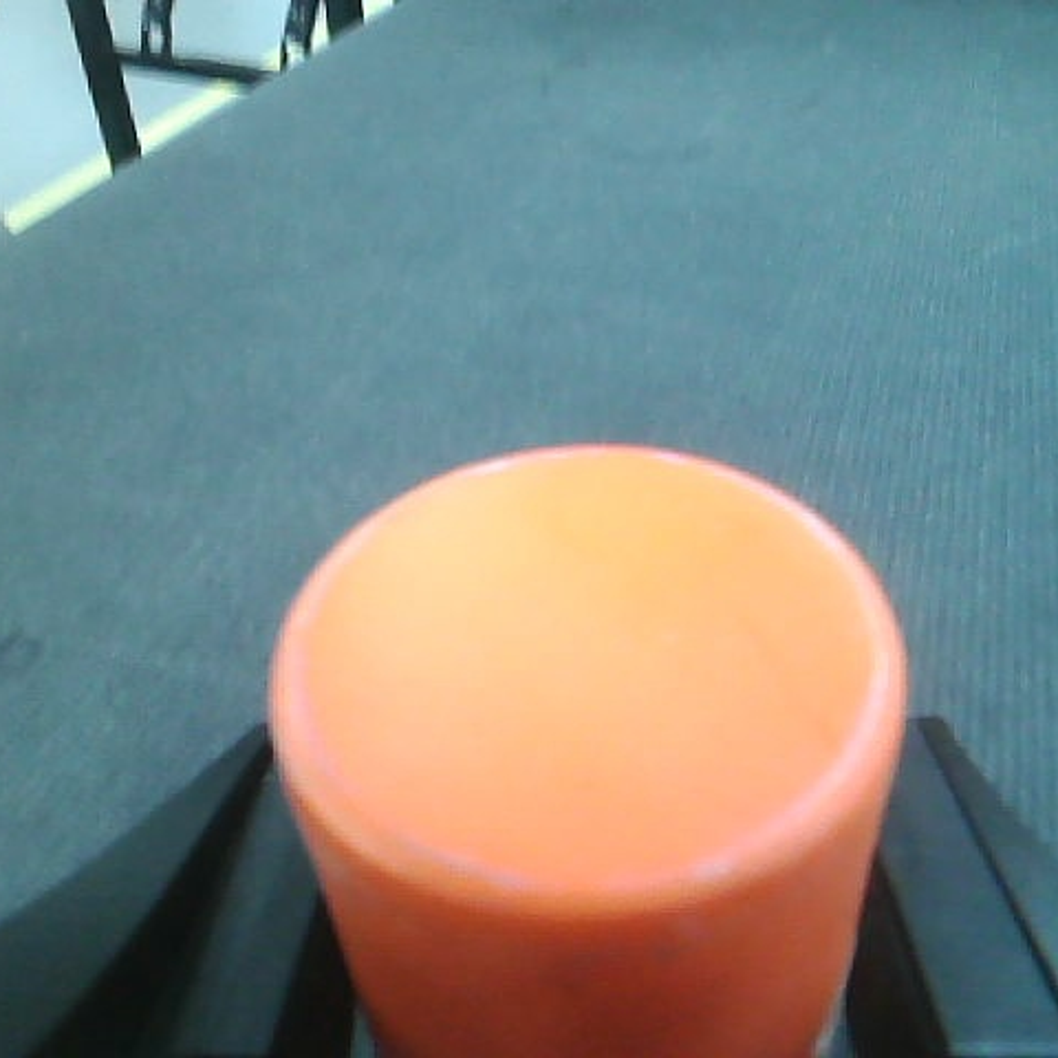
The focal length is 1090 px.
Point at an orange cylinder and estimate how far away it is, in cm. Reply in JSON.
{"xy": [587, 688], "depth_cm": 7.6}
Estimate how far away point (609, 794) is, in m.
0.069
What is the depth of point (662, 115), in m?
0.358
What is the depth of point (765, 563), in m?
0.085
